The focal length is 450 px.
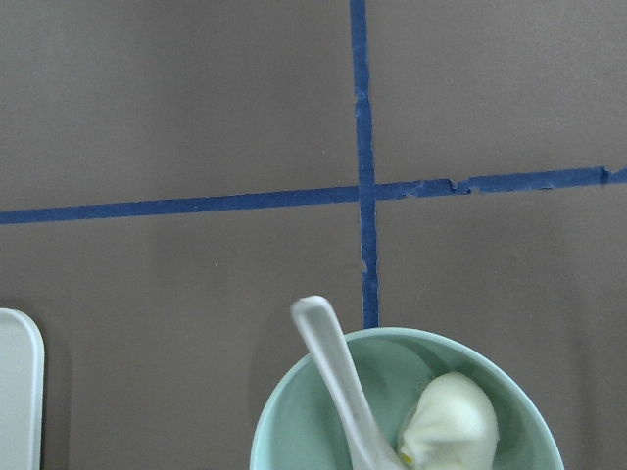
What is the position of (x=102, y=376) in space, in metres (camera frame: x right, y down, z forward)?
(-0.141, 0.095, 0.301)

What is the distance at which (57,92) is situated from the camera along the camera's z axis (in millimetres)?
338

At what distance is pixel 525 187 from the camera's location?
9.87 inches

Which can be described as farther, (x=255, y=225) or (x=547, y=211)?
(x=255, y=225)

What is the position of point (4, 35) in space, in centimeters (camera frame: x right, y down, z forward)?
(-24.7, -15.8, 35.8)

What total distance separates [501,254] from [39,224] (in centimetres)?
31.3

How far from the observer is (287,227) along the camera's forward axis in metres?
0.282

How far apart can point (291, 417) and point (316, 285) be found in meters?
0.077

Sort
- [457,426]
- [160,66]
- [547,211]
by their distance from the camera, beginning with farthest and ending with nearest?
[160,66]
[547,211]
[457,426]

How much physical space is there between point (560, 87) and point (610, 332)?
0.135 metres

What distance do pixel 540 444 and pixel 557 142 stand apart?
0.513ft

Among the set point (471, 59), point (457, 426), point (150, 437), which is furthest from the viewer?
point (150, 437)

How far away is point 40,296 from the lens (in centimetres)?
32.0

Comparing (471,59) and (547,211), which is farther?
(471,59)

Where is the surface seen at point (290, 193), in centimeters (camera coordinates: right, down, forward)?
(-1.5, -2.5, 28.4)

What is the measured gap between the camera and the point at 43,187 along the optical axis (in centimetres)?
33.1

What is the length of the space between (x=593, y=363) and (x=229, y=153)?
241mm

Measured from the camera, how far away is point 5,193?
13.34 inches

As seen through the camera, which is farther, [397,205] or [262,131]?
[262,131]

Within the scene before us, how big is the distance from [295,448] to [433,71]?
22.7cm

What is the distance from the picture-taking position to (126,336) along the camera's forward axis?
300mm

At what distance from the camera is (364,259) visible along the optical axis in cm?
26.8

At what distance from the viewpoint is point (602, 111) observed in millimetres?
246
